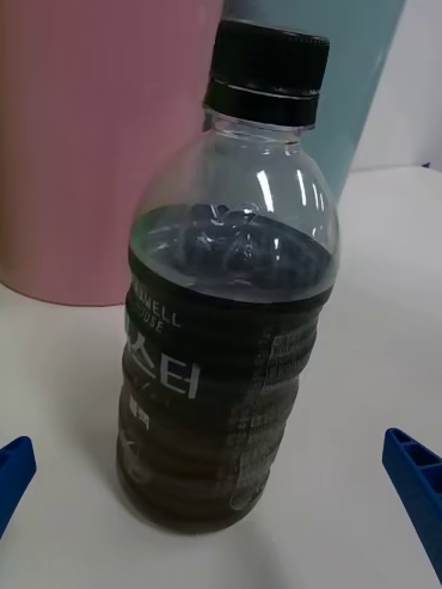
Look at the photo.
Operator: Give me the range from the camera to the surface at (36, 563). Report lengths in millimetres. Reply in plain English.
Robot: From where the picture was taken, the surface at (36, 563) is about 170 millimetres away.
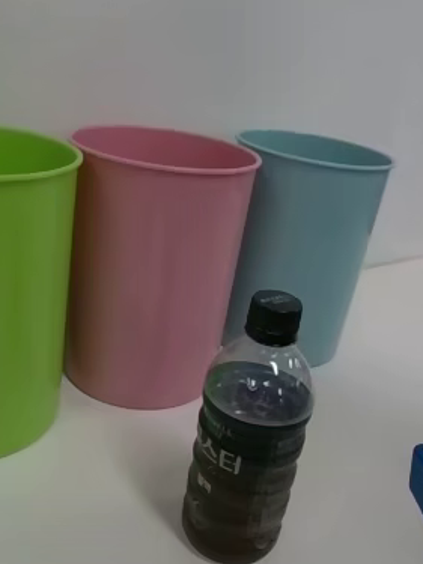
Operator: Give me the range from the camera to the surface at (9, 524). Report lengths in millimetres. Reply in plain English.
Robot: From where the picture was taken, the surface at (9, 524) is about 390 millimetres away.
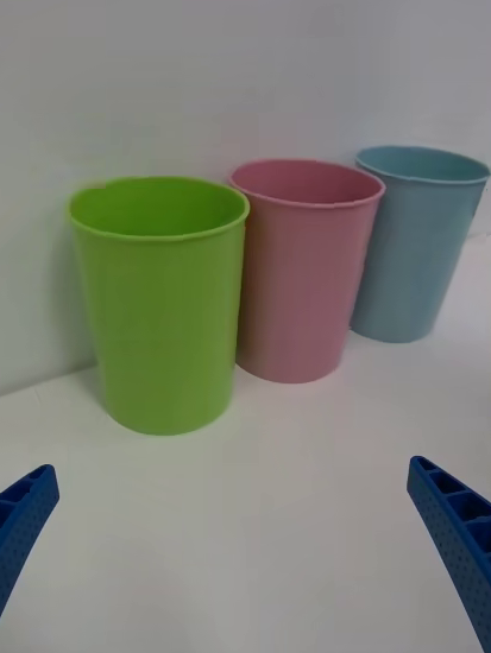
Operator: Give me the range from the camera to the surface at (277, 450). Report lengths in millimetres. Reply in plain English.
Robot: From where the picture was taken, the surface at (277, 450) is about 475 millimetres away.
